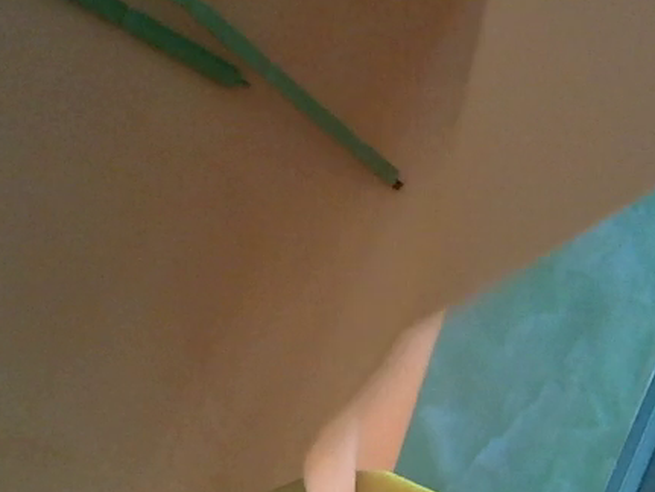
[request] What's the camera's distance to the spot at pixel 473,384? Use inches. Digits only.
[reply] 7.2
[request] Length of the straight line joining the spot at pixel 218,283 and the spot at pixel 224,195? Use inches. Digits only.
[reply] 0.9
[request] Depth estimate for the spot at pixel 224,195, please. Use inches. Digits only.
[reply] 6.1
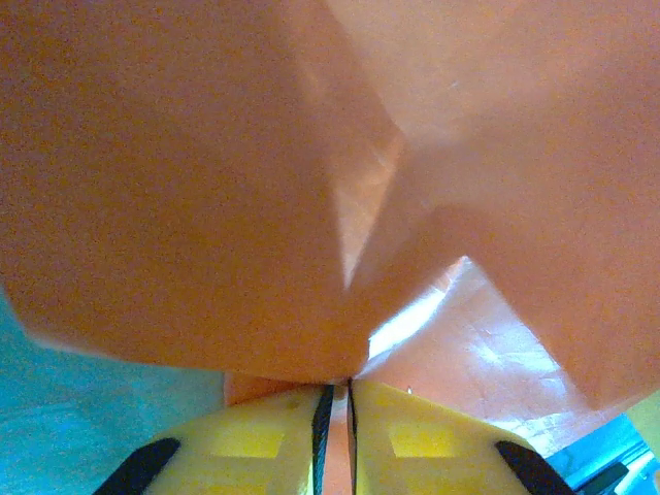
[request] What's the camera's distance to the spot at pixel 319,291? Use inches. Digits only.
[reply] 2.8
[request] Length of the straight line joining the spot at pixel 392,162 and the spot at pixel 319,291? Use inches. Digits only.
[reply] 1.0
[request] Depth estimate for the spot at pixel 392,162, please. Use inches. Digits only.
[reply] 2.6
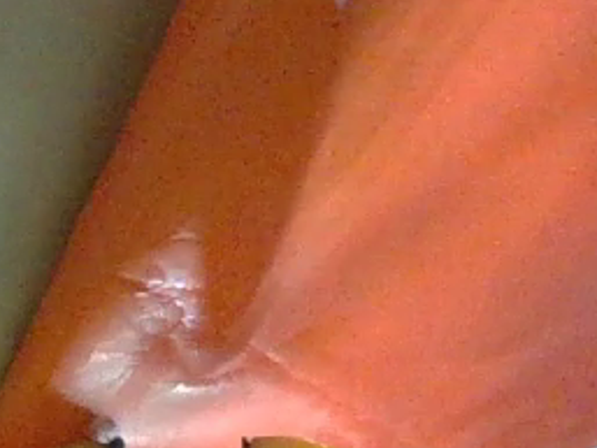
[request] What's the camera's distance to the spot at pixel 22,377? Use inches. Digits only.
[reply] 3.2
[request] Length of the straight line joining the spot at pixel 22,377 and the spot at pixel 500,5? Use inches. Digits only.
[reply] 2.4
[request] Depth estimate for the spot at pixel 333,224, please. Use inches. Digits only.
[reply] 4.0
